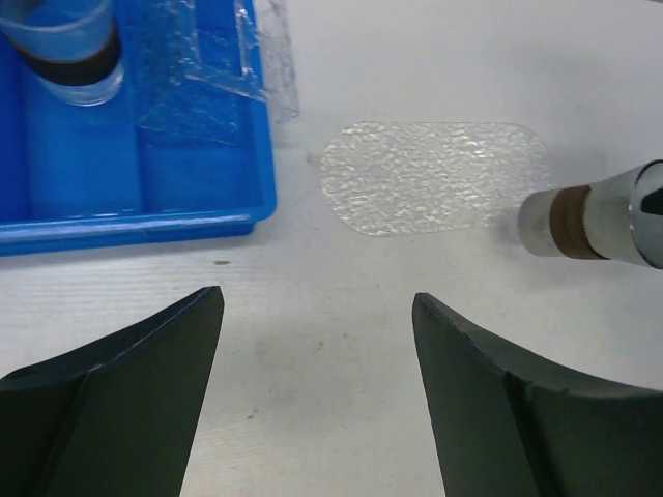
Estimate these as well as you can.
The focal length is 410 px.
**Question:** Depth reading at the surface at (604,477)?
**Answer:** 0.050 meters

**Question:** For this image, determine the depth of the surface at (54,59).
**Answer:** 0.260 meters

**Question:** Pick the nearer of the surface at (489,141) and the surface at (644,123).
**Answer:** The surface at (489,141)

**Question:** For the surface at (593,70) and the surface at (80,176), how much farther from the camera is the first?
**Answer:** 0.205 meters

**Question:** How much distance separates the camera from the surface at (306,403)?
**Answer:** 0.356 meters

